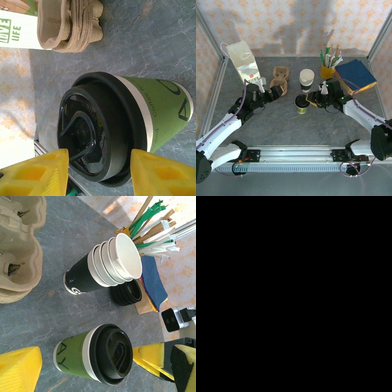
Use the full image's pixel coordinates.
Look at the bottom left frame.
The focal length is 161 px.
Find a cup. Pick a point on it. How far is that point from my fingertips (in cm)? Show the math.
Where the fingertips would meet: pixel (105, 353), depth ~ 9.4 cm
Cup: pixel (93, 353), depth ~ 21.8 cm
Forward = object depth - fingertip depth = 21.8 - 9.4 = 12.4 cm
Right of the fingertips ~ -1.4 cm
Down from the fingertips ~ 4.5 cm
Total distance = sqrt(forward**2 + right**2 + down**2) = sqrt(12.4**2 + (-1.4)**2 + 4.5**2) = 13.3 cm
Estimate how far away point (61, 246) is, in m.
0.391
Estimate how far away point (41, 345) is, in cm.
28.4
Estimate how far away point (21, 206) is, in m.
0.292
